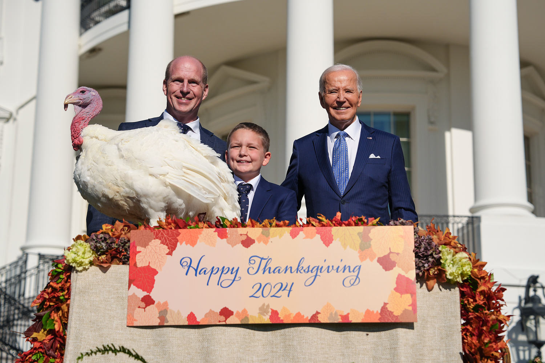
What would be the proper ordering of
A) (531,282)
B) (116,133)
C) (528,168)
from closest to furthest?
1. (116,133)
2. (531,282)
3. (528,168)

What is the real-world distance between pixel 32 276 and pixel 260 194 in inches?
435

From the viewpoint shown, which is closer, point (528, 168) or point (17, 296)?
point (17, 296)

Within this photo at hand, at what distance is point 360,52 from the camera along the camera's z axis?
1502 centimetres

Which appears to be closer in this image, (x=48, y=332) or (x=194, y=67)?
(x=48, y=332)

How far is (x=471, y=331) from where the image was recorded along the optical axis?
274 cm

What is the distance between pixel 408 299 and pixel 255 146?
130 cm

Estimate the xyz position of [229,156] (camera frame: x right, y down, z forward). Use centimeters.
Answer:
(-24, -14, 359)

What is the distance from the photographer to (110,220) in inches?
156

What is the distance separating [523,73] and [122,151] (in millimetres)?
13827

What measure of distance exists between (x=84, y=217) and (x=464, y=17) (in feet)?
34.1

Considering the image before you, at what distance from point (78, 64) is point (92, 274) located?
12643mm

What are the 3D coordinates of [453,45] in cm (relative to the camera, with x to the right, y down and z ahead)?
(427, -323, 1518)

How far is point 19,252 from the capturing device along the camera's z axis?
592 inches

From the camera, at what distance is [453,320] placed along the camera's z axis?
2668 millimetres

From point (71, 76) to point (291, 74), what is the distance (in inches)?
218

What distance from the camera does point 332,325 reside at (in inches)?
106

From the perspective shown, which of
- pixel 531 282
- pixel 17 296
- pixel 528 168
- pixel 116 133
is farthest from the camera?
pixel 528 168

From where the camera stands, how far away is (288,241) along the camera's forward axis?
2748 mm

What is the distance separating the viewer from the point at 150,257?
2787mm

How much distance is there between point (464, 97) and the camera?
14.9m

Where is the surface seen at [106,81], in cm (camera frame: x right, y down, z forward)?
(-425, -255, 1641)

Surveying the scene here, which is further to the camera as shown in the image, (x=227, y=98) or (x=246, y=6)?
(x=227, y=98)
